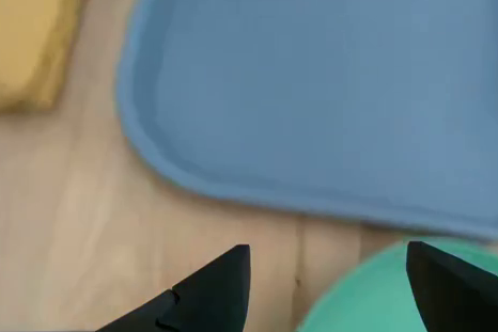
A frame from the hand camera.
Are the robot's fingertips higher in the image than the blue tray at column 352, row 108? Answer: No.
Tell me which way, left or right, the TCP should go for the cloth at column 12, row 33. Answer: Left.
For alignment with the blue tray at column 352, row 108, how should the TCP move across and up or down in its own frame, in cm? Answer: Right: 3.3 cm, up: 2.6 cm.
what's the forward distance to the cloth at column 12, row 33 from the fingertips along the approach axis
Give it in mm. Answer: Roughly 112 mm.
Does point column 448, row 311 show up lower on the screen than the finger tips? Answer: Yes.
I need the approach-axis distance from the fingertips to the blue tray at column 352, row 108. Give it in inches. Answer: Roughly 6.9 in.
